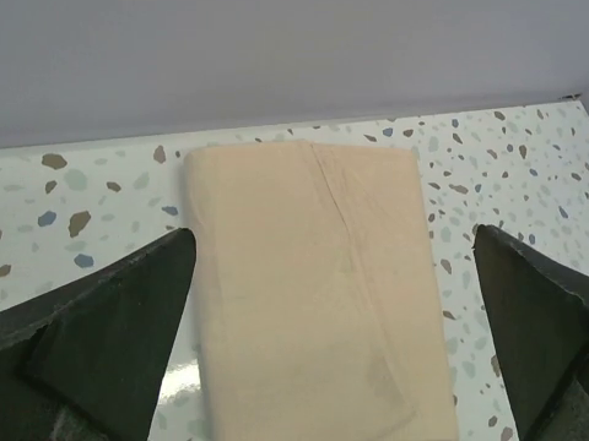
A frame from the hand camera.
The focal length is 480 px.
Prompt: Is the beige cloth wrap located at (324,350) positioned to the left or right of the gripper in this frame?
Response: Left.

